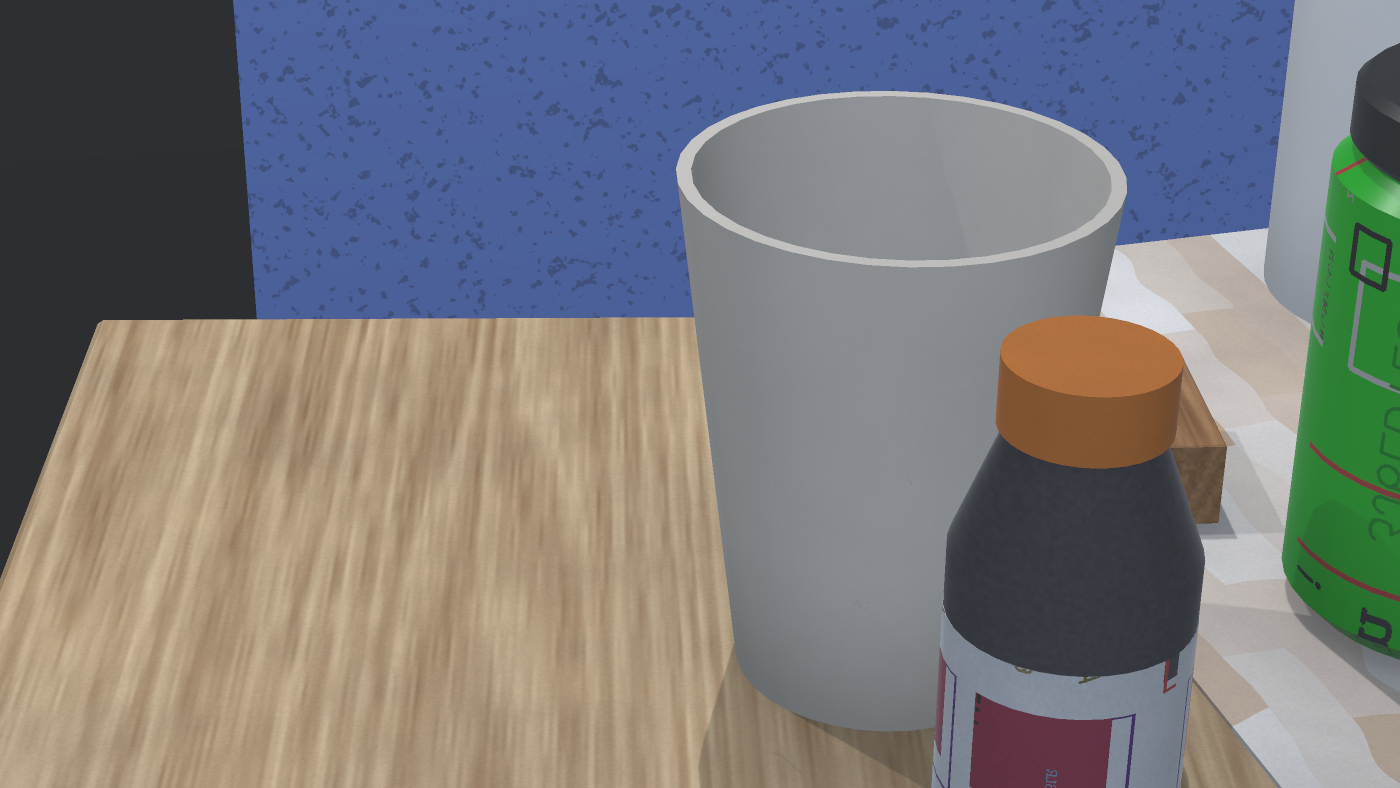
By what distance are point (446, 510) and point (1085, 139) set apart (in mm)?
182

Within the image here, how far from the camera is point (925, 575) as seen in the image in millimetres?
535

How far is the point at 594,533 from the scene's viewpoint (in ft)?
2.061

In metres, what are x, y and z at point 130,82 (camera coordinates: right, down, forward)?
(-0.622, -0.340, 2.949)

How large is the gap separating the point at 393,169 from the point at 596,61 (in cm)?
9.5

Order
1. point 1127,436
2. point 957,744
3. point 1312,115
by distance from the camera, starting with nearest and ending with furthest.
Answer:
point 1127,436
point 957,744
point 1312,115

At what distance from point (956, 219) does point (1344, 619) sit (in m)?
0.120

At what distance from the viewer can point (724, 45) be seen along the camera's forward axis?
1074 millimetres

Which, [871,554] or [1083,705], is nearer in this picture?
[1083,705]

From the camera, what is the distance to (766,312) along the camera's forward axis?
0.511 m

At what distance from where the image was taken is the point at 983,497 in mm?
452

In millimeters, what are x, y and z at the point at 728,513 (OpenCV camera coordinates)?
(6, 25, 554)

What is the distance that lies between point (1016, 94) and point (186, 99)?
1.952 m

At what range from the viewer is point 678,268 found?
1118 mm

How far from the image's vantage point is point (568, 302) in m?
1.124

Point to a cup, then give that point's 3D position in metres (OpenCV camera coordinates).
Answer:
[870, 361], at (0.032, -0.006, 0.507)

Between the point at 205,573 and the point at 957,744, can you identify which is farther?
the point at 205,573

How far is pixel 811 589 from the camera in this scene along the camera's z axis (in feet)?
1.779
